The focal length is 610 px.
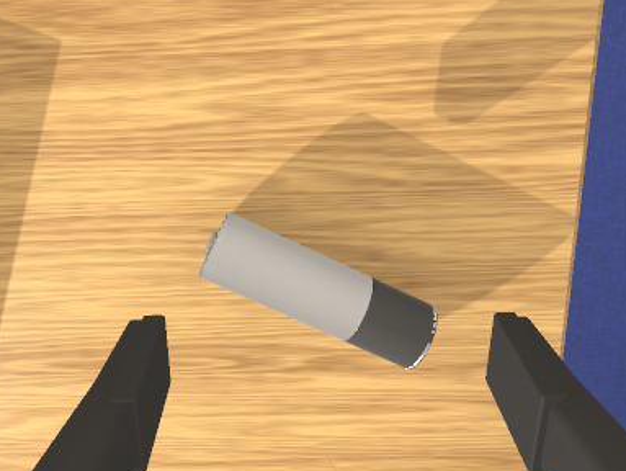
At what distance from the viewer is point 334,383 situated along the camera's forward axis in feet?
0.699

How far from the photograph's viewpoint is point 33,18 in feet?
0.544

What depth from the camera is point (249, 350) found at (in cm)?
20.8

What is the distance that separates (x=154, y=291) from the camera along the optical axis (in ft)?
0.656

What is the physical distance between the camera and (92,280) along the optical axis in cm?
19.8

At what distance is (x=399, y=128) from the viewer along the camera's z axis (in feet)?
0.583

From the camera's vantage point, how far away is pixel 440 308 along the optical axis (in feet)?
0.660

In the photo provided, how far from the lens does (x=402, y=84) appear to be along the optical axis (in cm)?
17.2

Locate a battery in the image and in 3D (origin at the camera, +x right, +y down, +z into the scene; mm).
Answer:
[319, 291], at (2, 16, 177)
